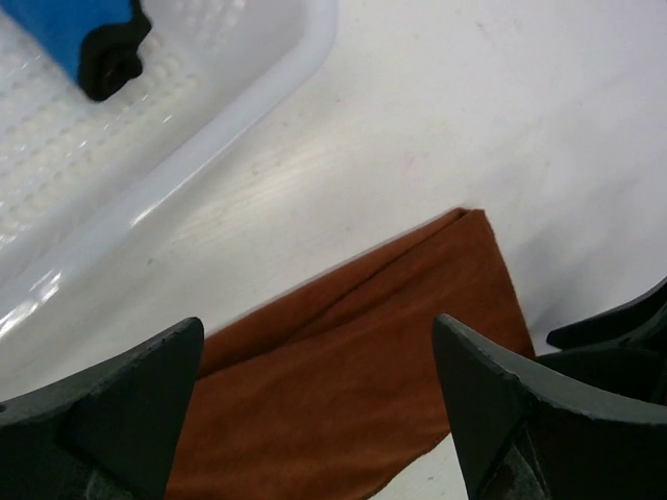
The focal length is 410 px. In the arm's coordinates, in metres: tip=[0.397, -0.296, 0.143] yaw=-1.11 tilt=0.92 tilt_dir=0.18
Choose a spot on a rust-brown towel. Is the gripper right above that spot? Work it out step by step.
Rust-brown towel: at (316, 403)
Where the gripper would land: (258, 295)
Offset right in the image ≈ 0.037 m
Offset up in the image ≈ -0.072 m
Image right, in the arm's axes = (cos(yaw), sin(yaw)) = (cos(-1.11), sin(-1.11)) = (0.445, -0.896)
Image up, in the arm's axes = (-sin(yaw), cos(yaw)) = (0.896, 0.445)
Move = offset right × image right + offset up × image up = 0.037 × (0.445, -0.896) + (-0.072) × (0.896, 0.445) = (-0.048, -0.065) m
New position = tip + move = (0.397, -0.296) + (-0.048, -0.065) = (0.349, -0.361) m
Distance to move = √((-0.048)² + (-0.065)²) = 0.081 m
Lined up (within 0.02 m)? 0.081 ≥ 0.02, so no
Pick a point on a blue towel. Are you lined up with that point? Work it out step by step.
Blue towel: at (94, 36)
Where the gripper would land: (258, 295)
Offset right in the image ≈ -0.087 m
Offset up in the image ≈ 0.122 m
Image right, in the arm's axes = (cos(yaw), sin(yaw)) = (cos(-1.11), sin(-1.11)) = (0.445, -0.896)
Image up, in the arm's axes = (-sin(yaw), cos(yaw)) = (0.896, 0.445)
Move = offset right × image right + offset up × image up = -0.087 × (0.445, -0.896) + 0.122 × (0.896, 0.445) = (0.071, 0.132) m
New position = tip + move = (0.397, -0.296) + (0.071, 0.132) = (0.468, -0.164) m
Distance to move = √(0.071² + 0.132²) = 0.150 m
Lined up (within 0.02 m)? 0.150 ≥ 0.02, so no
